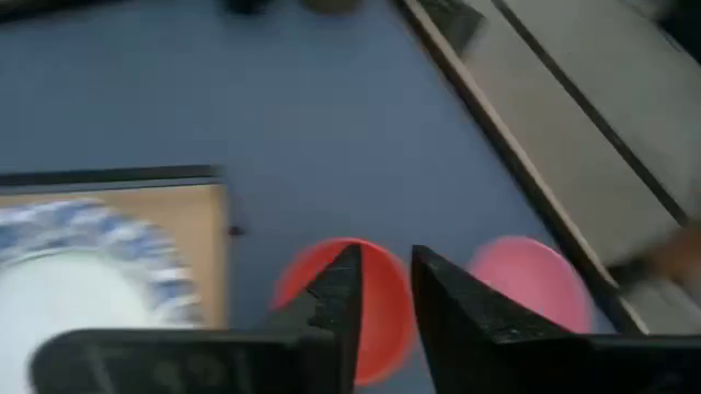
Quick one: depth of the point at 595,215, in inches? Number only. 63.5
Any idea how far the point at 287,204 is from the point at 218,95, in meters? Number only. 0.204
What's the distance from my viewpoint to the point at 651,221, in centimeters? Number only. 165.7
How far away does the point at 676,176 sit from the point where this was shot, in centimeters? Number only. 178.5
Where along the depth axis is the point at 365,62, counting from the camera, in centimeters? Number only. 60.3
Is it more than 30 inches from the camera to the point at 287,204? No
